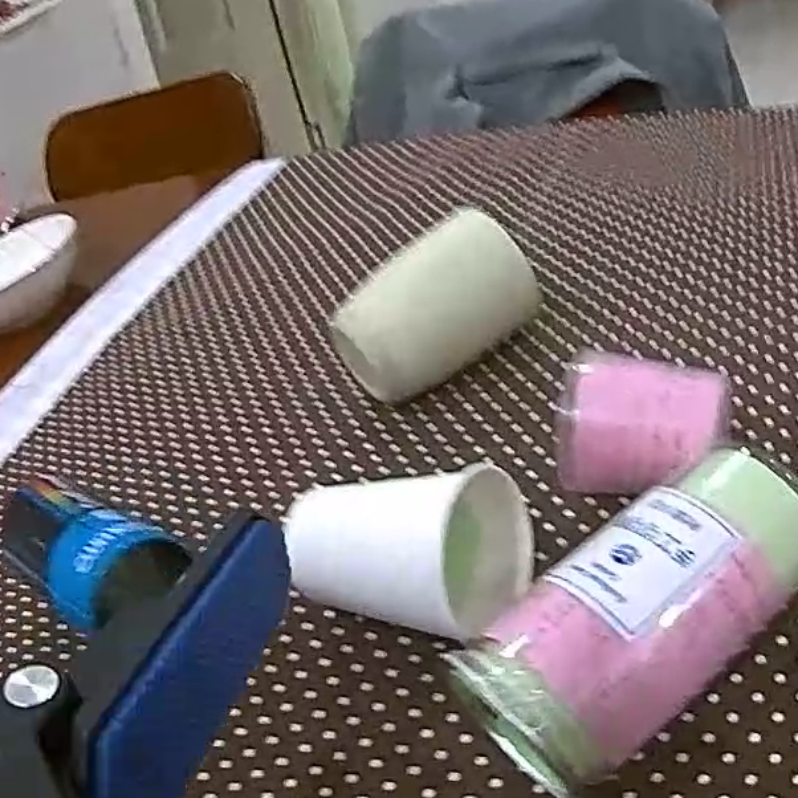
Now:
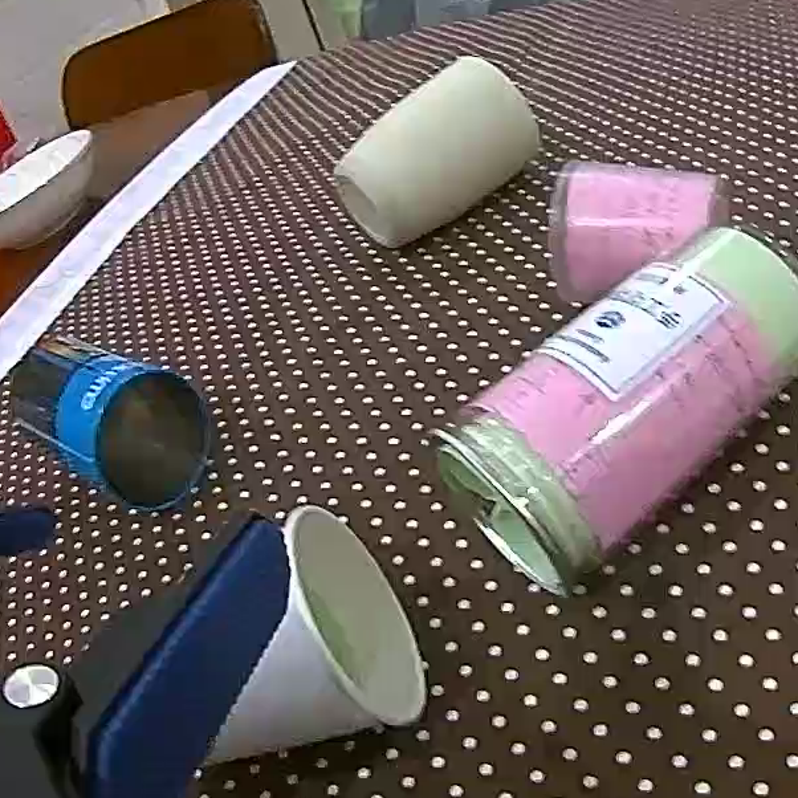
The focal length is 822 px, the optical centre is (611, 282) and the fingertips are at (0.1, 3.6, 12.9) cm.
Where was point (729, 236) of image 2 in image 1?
[739, 459]
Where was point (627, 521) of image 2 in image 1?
[634, 741]
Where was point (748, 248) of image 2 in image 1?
[757, 474]
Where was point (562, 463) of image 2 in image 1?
[575, 697]
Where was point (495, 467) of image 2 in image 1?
[507, 697]
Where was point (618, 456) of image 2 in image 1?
[629, 691]
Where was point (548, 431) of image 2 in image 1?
[563, 669]
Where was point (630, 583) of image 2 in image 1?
[633, 790]
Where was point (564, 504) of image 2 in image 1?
[574, 733]
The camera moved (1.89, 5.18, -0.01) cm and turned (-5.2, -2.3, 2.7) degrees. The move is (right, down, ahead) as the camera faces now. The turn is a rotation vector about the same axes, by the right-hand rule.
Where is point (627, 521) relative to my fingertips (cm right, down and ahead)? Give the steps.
Match in image 1: (634, 741)
Lens distortion: too large to triangulate
Depth ≈ 24.3 cm
Right of the camera ≈ 0.5 cm
Down from the camera ≈ 7.3 cm
From the fingertips = (right, down, depth) - fingertips = (0.5, 7.3, 24.3) - (0.1, 3.6, 12.9) = (0.4, 3.7, 11.4) cm
Between the fingers? no
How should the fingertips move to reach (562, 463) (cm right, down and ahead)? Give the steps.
Match in image 1: (575, 697)
Lens distortion: too large to triangulate
Depth ≈ 23.1 cm
Right of the camera = (x - centre x) * depth / focal length = (562 - 611) * 23.1 / 822 = -1.4 cm
Down from the camera = (y - centre y) * depth / focal length = (463 - 282) * 23.1 / 822 = 5.1 cm
From the fingertips = (right, down, depth) - fingertips = (-1.4, 5.1, 23.1) - (0.1, 3.6, 12.9) = (-1.5, 1.5, 10.2) cm
Between the fingers? no
